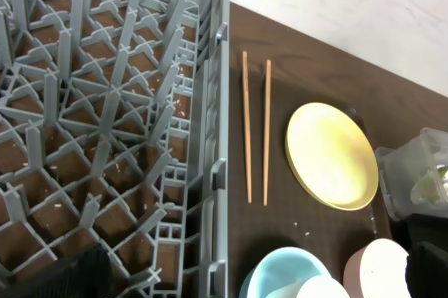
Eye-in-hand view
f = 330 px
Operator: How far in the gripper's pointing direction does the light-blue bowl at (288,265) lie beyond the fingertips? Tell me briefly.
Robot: 0.207m.
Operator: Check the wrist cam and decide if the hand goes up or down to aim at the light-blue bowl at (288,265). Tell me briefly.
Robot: Needs to go down.
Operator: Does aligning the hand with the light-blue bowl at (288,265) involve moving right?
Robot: Yes.
